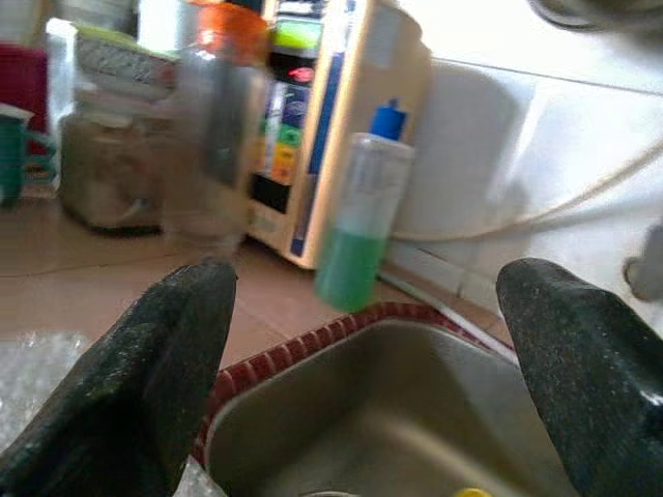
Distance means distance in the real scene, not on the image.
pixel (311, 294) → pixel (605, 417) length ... 15 inches
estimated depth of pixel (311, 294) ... 17 inches
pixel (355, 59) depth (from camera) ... 15 inches
